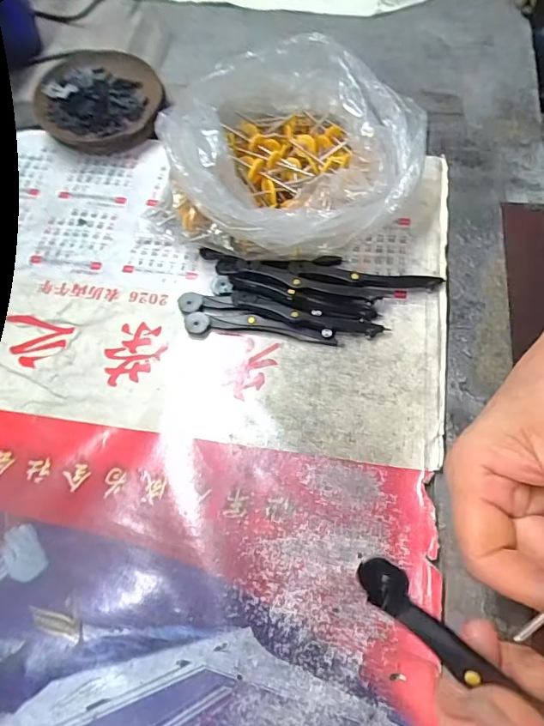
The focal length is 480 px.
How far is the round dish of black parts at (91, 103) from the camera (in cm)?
45.9
